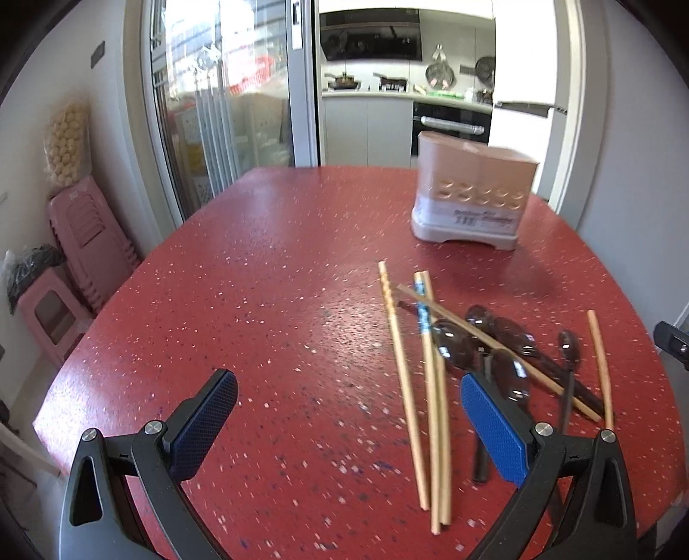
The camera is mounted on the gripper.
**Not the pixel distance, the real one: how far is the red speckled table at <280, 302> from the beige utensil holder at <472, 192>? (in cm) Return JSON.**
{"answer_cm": 25.0}

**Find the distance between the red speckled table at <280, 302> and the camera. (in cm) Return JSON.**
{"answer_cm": 25.3}

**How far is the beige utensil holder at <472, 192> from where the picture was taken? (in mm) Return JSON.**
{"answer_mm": 274}

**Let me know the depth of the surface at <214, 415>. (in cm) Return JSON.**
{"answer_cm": 8.3}

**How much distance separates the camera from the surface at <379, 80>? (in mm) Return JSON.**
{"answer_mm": 1696}

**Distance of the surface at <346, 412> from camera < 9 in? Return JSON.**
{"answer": true}

